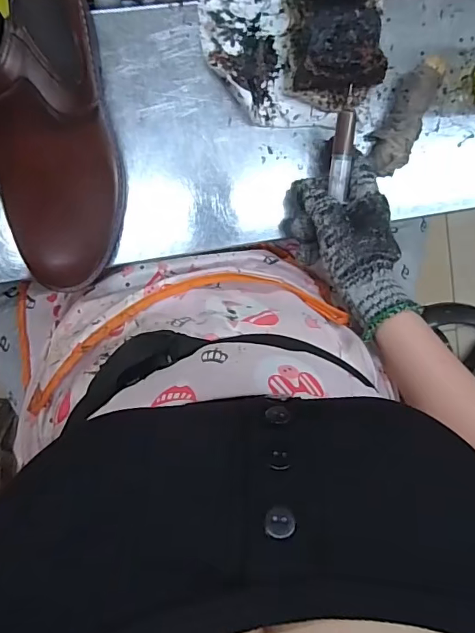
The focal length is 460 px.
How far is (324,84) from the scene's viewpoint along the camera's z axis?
1.225 ft

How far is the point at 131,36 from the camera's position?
1.334 feet

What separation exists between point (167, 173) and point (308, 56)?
0.552ft

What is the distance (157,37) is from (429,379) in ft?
1.261

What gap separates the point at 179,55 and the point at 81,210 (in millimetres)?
173

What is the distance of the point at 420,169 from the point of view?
46.4 centimetres

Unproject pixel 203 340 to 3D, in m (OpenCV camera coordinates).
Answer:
(-0.024, 0.016, 0.331)

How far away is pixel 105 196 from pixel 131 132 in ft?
0.250

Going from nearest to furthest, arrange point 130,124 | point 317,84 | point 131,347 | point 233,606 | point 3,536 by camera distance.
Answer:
point 233,606
point 3,536
point 131,347
point 317,84
point 130,124

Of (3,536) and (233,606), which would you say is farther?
(3,536)

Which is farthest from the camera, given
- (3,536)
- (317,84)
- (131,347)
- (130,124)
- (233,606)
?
(130,124)

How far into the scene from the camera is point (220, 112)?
0.428 meters

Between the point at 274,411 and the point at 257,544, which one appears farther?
the point at 274,411

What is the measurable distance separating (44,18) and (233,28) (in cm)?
17.6

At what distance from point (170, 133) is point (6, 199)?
0.512 feet

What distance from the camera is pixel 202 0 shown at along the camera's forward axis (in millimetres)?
401

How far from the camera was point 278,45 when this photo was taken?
1.358ft

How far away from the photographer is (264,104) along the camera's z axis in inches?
16.68

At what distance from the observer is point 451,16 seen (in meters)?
0.423

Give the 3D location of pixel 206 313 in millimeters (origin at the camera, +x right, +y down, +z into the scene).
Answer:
(-24, -3, 362)

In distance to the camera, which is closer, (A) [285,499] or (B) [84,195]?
(A) [285,499]

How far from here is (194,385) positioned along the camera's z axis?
29.1 cm

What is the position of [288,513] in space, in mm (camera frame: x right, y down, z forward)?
(19, 70, 170)
